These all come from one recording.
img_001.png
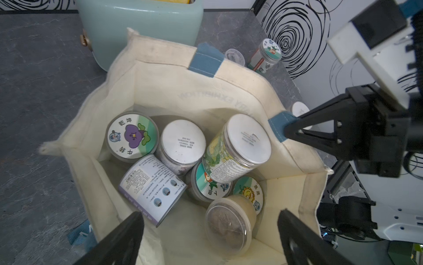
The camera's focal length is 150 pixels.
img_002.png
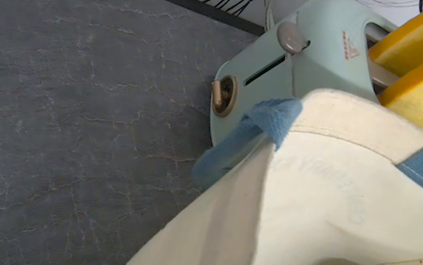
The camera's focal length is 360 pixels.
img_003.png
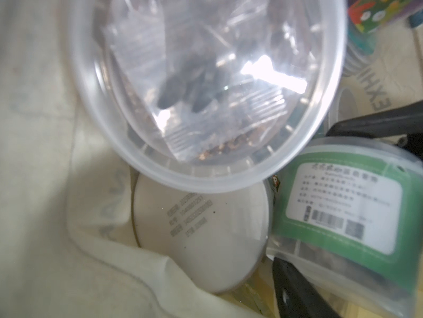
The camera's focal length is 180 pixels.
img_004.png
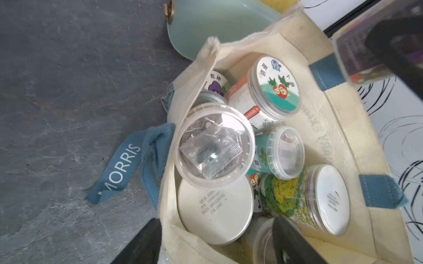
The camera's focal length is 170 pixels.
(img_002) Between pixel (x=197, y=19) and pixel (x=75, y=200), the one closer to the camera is pixel (x=75, y=200).
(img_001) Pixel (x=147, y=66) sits 18.8 centimeters from the camera.
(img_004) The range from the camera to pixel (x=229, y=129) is 13.9 centimeters.
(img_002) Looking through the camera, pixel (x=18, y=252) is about 27.0 centimeters away.
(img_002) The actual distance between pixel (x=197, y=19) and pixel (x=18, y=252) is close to 28.6 centimeters.
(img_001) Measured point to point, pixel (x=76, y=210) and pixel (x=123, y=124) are 18.5 centimeters apart.
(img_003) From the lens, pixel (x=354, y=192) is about 7.8 centimeters away.
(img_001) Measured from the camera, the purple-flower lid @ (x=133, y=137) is 22.3 centimeters away.
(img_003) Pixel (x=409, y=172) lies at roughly 7.6 centimeters from the camera.
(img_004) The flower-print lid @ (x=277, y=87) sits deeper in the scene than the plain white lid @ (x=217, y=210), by 3.2 centimeters.
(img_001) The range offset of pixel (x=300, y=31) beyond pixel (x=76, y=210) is 34.6 centimeters.
